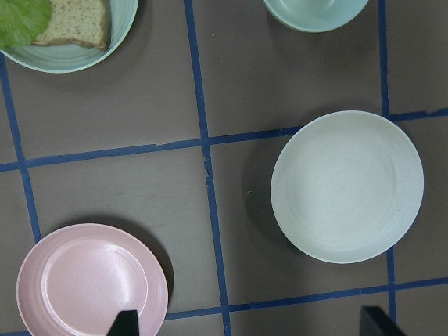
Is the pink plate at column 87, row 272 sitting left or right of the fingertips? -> Left.
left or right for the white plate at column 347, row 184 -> For the white plate at column 347, row 184, it's right.
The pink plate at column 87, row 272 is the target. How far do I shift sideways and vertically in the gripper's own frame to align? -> In gripper coordinates, pointing the fingers straight at the pink plate at column 87, row 272 calls for a shift of 7.8 inches left and 4.0 inches down.
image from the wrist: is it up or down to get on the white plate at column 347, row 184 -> Head up to aim at the white plate at column 347, row 184.
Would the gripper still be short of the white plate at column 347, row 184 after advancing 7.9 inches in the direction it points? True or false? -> true
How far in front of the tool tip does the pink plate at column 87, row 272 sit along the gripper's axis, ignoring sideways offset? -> Estimated 13.1 inches.
